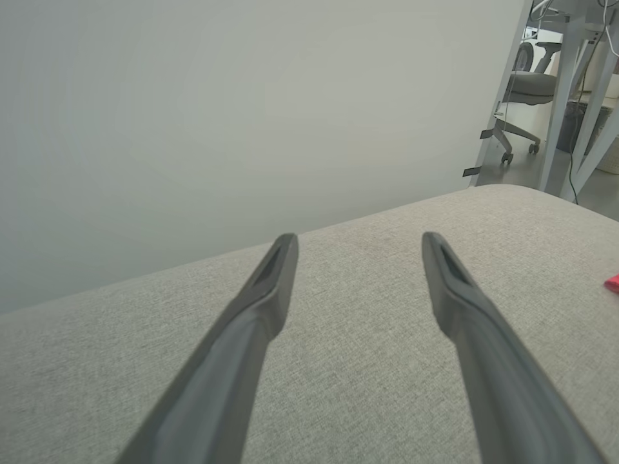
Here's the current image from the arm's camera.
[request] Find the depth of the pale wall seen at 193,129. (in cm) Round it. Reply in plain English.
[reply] The pale wall seen at 193,129 appears at a camera distance of 43 cm.
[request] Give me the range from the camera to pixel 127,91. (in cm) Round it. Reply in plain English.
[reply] The scene depth at pixel 127,91 is 38 cm.
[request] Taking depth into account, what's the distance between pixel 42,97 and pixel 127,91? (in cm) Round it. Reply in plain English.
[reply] The distance of pixel 42,97 from pixel 127,91 is about 8 cm.
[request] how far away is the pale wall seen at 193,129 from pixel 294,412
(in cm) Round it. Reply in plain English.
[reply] The vector from pixel 294,412 to the pale wall seen at 193,129 has a length of 38 cm.
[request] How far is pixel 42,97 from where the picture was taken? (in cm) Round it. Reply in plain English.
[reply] The camera is separated from pixel 42,97 by 35 cm.
